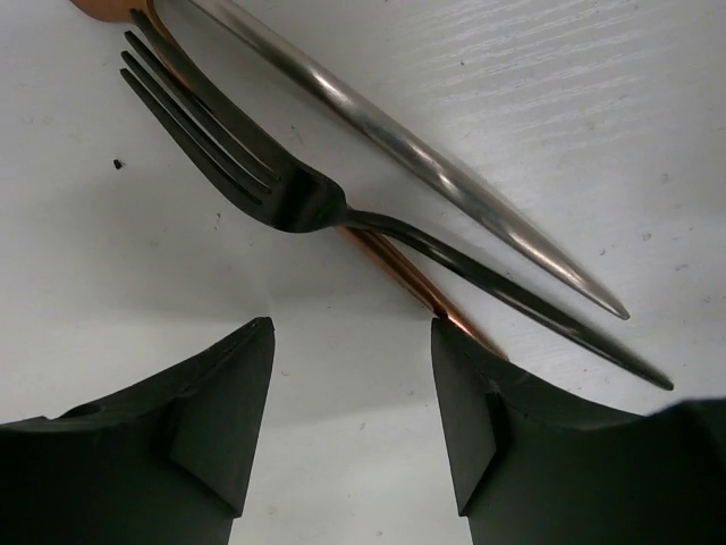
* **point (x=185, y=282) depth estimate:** 14.4 centimetres.
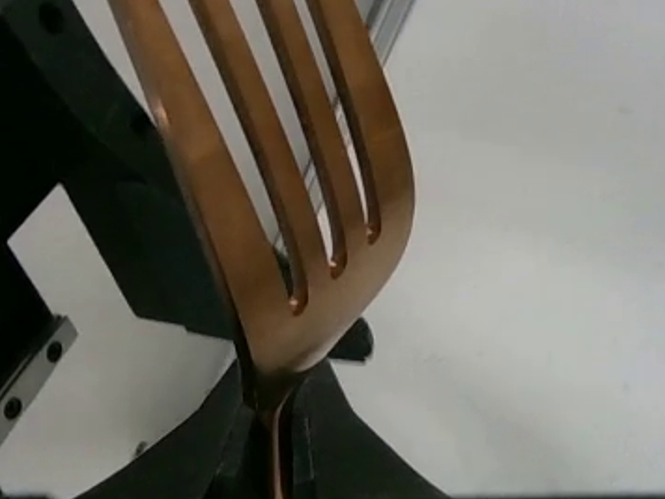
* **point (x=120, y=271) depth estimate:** 20.3 centimetres.
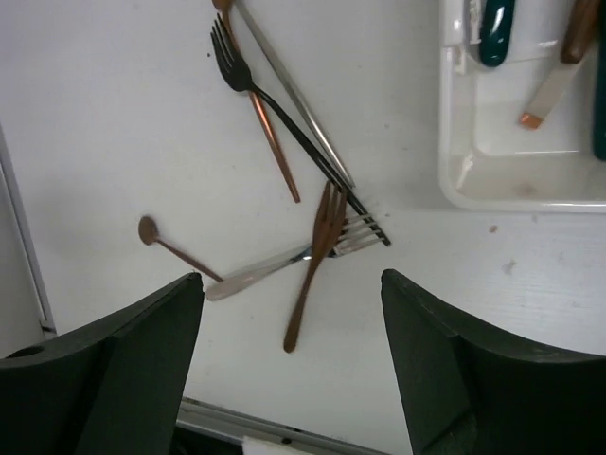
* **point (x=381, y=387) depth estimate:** 31.4 centimetres.
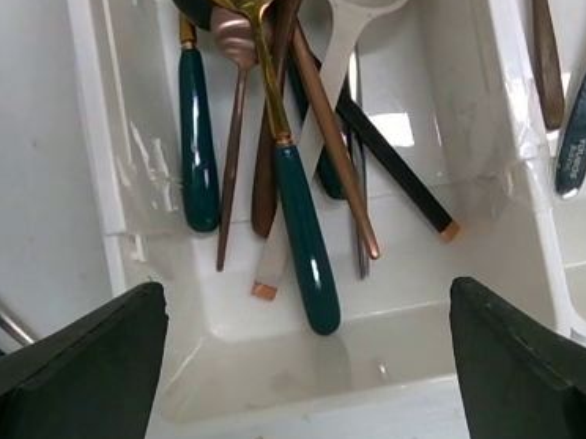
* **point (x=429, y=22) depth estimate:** 27.5 centimetres.
